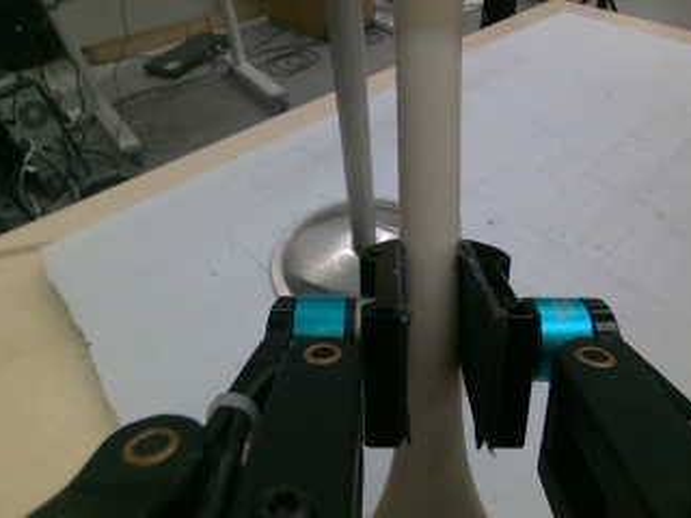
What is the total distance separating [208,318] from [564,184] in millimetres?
329

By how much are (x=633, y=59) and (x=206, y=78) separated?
190.8 cm

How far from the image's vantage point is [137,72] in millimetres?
2224

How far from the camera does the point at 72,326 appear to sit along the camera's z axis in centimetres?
37.5

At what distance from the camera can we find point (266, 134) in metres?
0.557

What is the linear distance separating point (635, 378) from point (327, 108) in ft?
1.869

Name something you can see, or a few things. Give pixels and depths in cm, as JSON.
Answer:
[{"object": "handle", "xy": [428, 162], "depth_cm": 8.9}]

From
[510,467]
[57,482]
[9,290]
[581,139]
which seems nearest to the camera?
[510,467]

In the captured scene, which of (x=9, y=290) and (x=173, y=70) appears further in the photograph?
(x=173, y=70)

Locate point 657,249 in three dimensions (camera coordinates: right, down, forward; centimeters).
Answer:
(24.9, -0.8, 35.2)

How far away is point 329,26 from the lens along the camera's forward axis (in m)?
0.246

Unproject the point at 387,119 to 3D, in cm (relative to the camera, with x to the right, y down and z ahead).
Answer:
(4.8, -15.6, 52.3)

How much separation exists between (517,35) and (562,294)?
0.490m

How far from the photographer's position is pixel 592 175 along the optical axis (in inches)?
16.61

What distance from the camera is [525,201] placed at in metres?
0.405

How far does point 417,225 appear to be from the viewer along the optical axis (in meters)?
0.091

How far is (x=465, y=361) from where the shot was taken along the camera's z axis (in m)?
0.095

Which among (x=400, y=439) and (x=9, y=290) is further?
(x=9, y=290)
